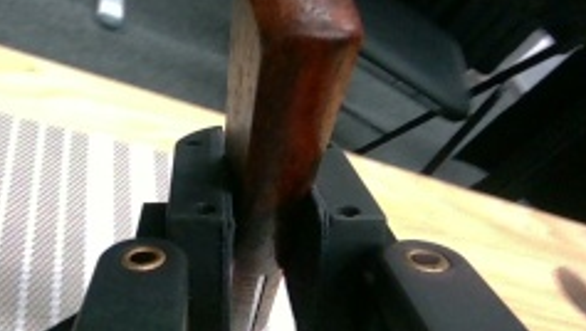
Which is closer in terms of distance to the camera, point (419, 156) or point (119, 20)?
point (119, 20)

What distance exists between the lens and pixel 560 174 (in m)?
1.47

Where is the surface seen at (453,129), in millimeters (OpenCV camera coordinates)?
(545, -126, 1981)

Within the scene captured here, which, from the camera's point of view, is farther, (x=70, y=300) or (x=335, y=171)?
(x=70, y=300)

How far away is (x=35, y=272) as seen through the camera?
0.20 meters

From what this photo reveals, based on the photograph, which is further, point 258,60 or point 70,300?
point 70,300

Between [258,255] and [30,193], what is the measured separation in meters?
0.17

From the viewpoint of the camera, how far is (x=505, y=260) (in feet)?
1.40

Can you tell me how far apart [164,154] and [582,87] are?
1.38m

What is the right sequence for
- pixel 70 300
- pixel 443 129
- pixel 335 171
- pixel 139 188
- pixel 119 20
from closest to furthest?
1. pixel 335 171
2. pixel 70 300
3. pixel 139 188
4. pixel 119 20
5. pixel 443 129

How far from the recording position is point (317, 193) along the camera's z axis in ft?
0.27

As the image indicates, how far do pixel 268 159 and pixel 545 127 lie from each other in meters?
1.55

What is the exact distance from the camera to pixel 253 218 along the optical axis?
85mm

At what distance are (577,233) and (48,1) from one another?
1.19 m

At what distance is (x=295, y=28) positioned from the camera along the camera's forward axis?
6.1 centimetres

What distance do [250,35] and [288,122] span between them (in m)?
0.01

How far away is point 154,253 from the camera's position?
0.232ft

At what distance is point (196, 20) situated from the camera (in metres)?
1.56

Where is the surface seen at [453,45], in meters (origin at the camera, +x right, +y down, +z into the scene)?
(0.363, -0.278, 1.316)

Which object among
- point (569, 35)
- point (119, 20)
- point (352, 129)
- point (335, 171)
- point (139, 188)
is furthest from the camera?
point (352, 129)

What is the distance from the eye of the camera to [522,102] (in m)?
1.48

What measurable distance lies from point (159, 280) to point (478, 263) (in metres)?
0.37

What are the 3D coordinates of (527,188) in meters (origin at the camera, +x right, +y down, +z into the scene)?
(0.602, 0.061, 1.522)
